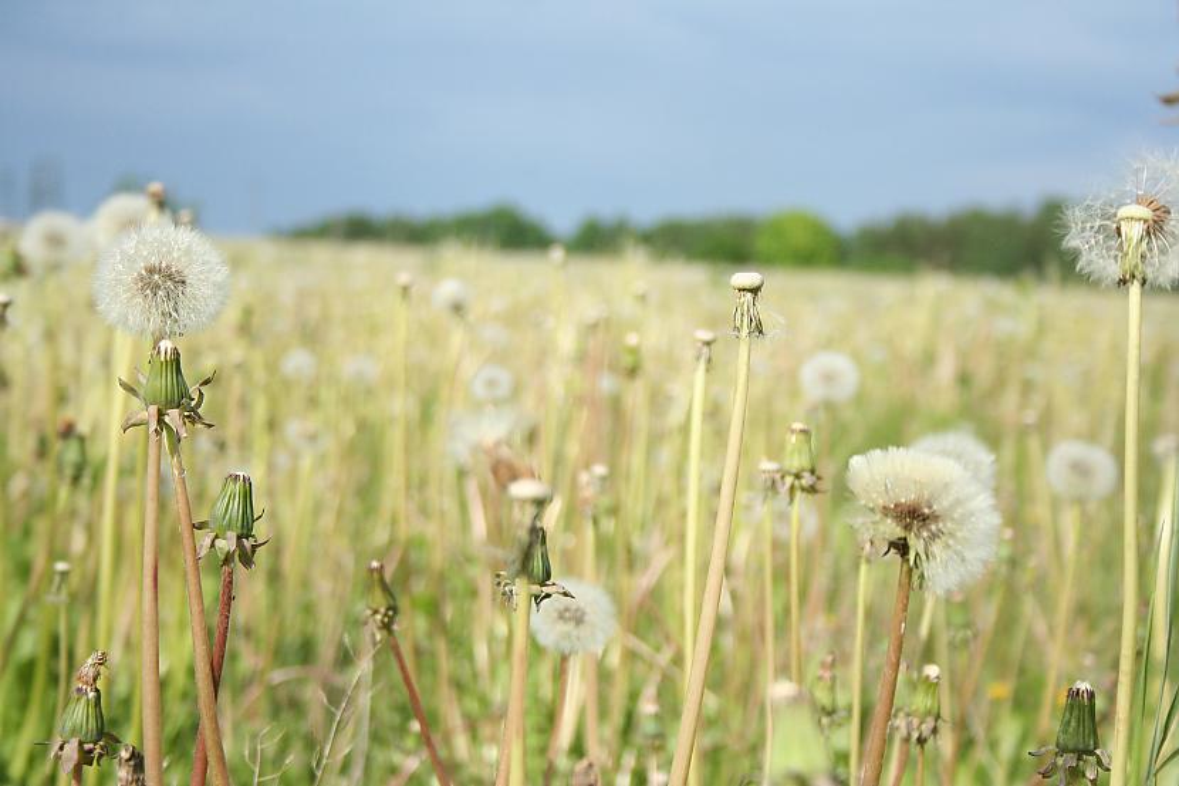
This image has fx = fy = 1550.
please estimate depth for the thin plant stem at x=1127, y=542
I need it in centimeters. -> 43.5 cm.
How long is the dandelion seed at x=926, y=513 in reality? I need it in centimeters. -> 5.1 cm.
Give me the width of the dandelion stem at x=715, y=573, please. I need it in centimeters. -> 0.5 cm.
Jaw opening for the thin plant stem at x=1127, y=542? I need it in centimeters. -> 0.4 cm.
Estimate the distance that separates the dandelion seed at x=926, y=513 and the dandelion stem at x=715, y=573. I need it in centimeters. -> 8.5 cm.
